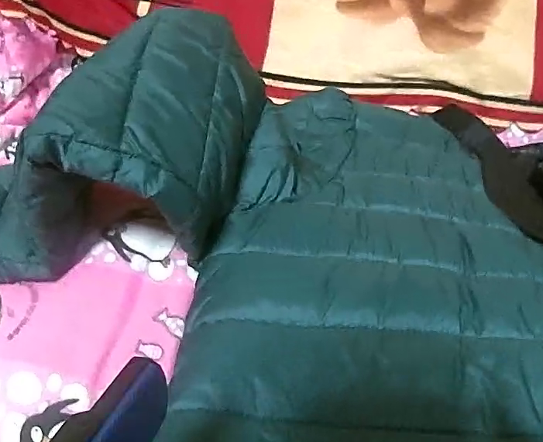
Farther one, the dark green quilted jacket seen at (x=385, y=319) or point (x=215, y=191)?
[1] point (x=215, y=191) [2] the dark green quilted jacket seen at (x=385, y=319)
[1]

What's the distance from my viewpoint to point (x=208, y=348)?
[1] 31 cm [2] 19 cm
[2]

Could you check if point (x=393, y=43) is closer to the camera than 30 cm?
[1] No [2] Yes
[1]

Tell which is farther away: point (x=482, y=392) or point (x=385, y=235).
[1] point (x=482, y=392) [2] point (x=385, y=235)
[2]

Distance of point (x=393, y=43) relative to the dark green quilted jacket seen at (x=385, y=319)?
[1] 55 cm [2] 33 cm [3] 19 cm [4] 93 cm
[2]

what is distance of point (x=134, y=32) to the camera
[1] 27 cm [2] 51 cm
[1]

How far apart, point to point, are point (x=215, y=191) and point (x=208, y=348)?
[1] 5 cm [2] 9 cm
[2]

